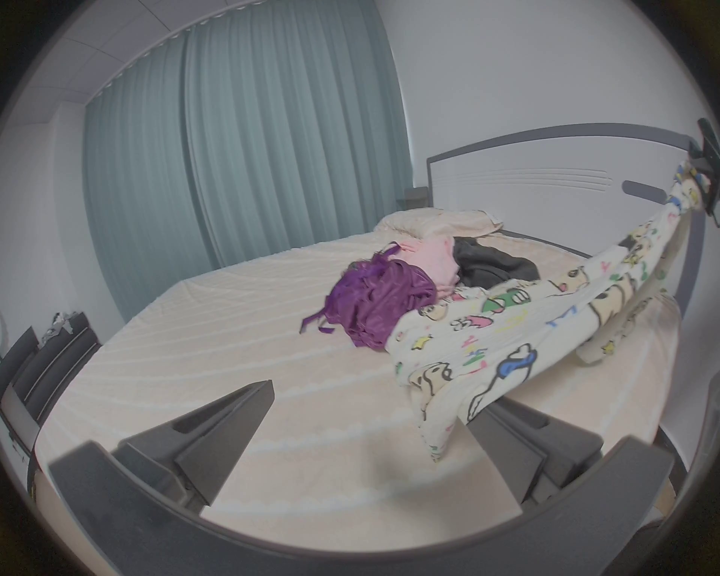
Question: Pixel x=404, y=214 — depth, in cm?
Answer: Around 112.4 cm.

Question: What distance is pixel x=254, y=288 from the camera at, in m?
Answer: It's roughly 0.673 m from the lens.

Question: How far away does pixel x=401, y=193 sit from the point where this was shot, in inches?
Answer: 63.0 in, roughly.

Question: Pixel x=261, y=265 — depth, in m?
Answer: 0.981 m, roughly.

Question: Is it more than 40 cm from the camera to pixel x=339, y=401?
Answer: No.

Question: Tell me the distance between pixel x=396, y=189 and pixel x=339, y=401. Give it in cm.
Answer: Roughly 171.8 cm.

